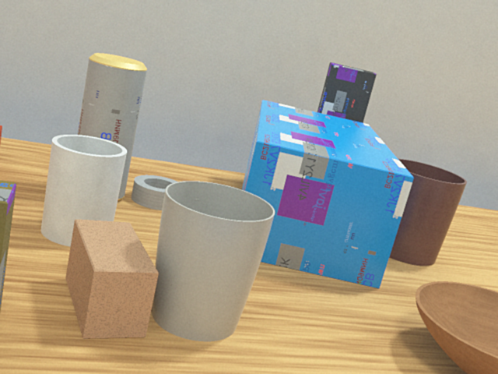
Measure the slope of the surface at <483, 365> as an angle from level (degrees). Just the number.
48
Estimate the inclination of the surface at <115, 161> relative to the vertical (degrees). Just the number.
1
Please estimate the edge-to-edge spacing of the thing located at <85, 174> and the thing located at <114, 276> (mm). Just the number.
53
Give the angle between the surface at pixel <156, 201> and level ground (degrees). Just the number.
90
